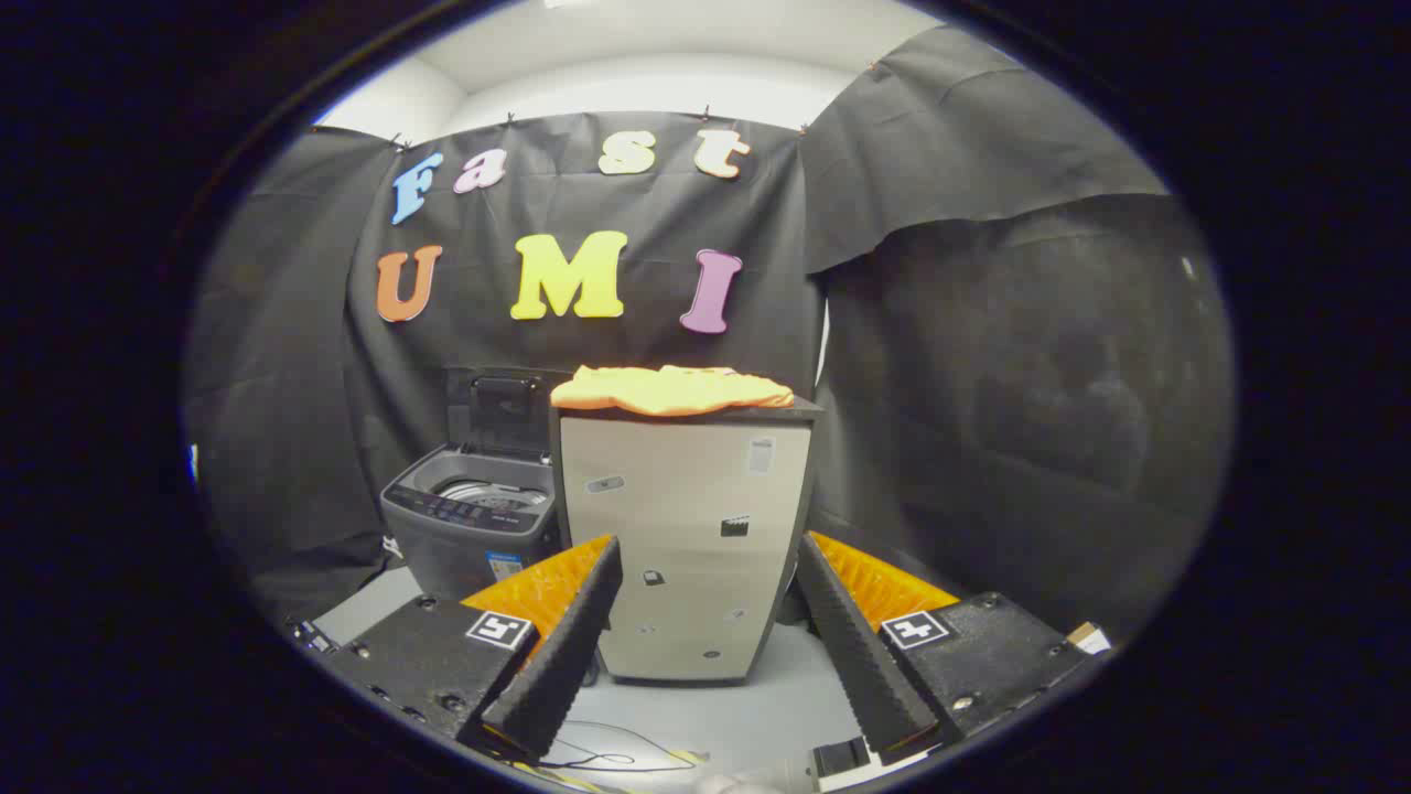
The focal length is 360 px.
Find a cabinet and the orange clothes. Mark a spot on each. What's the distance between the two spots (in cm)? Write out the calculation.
Cabinet: at (682, 528), depth ≈ 47.8 cm
Orange clothes: at (672, 389), depth ≈ 51.0 cm
Gap across the image ≈ 22.9 cm
Depth gap = 51.0 - 47.8 = 3.2 cm
Straight-line distance = √(gap across the image² + depth gap²) = √(22.9² + 3.2²) = 23.1 cm
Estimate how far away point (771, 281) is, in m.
1.018
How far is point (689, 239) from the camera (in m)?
0.986
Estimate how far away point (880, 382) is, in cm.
77.0
